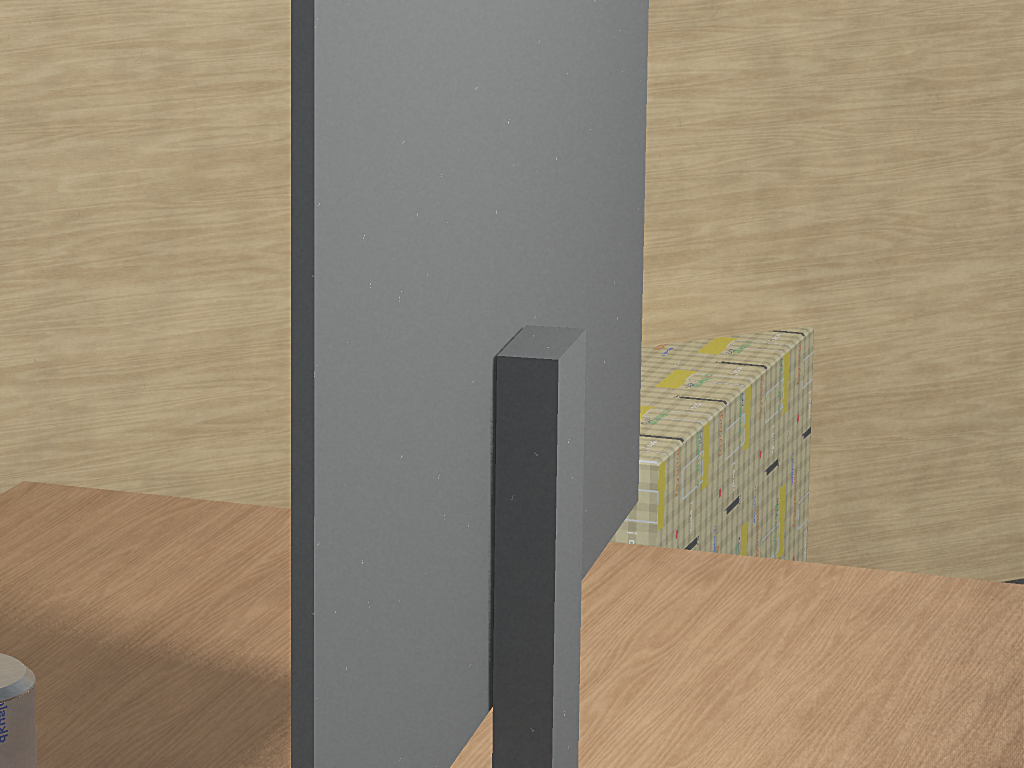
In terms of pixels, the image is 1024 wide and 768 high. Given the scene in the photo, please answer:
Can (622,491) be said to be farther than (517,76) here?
Yes

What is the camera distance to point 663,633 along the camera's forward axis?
2184 millimetres

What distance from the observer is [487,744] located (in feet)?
6.574

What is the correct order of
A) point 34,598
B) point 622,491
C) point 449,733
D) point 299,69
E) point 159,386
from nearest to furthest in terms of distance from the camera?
point 299,69, point 449,733, point 622,491, point 34,598, point 159,386

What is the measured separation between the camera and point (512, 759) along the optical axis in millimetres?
1648

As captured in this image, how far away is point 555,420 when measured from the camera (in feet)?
5.282

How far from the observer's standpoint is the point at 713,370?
15.227 ft

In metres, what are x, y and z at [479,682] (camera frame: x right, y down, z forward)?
(-0.013, 0.120, 1.623)

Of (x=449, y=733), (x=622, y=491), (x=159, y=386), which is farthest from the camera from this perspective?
(x=159, y=386)

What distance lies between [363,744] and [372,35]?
0.830ft

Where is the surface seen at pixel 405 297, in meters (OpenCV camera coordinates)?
(-0.038, -0.031, 1.456)

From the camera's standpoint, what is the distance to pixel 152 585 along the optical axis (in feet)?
7.407

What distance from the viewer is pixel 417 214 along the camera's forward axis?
1.466 m

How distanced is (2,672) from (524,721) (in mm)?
252

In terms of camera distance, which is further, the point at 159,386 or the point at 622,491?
the point at 159,386

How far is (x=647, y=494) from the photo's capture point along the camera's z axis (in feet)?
13.976

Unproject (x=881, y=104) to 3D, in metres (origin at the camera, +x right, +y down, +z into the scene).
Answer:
(0.443, -0.335, 4.846)

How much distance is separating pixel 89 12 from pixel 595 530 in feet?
8.332

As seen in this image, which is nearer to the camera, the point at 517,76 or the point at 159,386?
the point at 517,76

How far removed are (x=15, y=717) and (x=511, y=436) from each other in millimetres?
274

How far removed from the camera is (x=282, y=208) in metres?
4.468

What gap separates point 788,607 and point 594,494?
41.3 cm

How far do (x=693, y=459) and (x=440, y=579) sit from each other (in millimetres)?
2850
